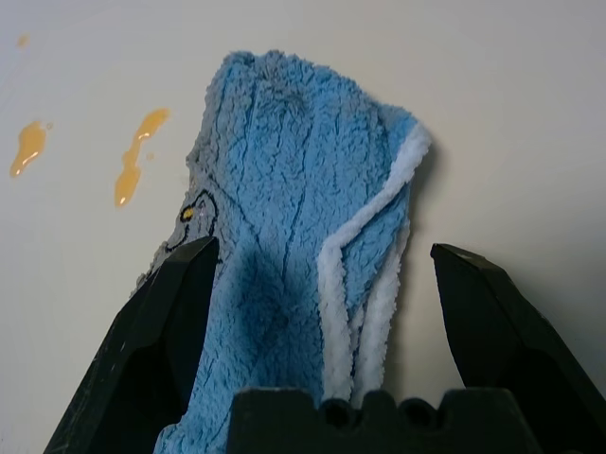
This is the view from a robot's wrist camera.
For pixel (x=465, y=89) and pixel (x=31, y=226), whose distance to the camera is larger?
pixel (x=31, y=226)

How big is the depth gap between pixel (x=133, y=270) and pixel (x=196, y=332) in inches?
~3 inches

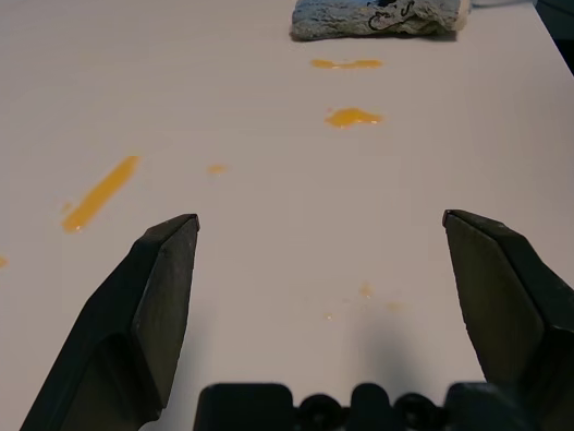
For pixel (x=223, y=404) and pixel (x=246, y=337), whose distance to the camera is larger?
pixel (x=246, y=337)

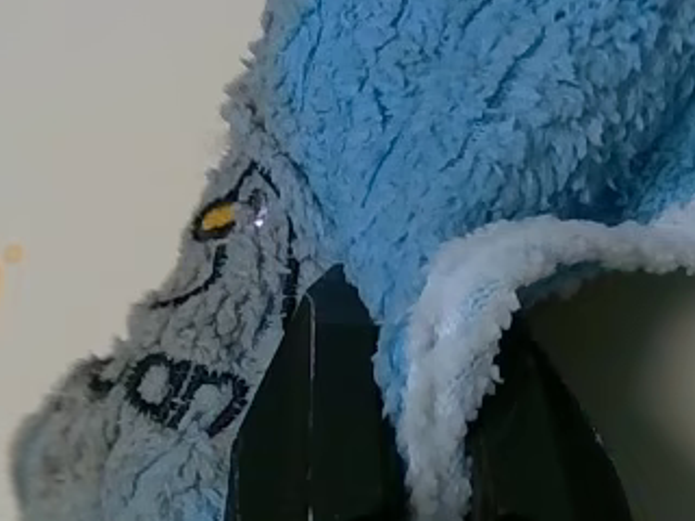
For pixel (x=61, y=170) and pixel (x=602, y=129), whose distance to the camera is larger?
pixel (x=61, y=170)

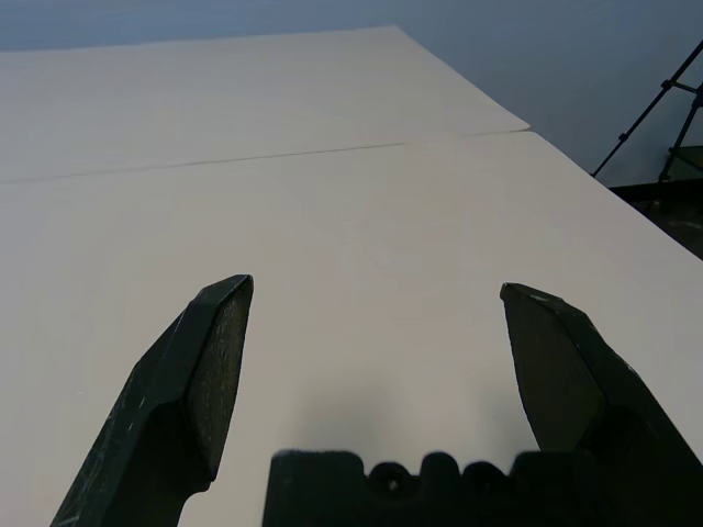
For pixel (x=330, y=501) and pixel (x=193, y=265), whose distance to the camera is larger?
pixel (x=193, y=265)

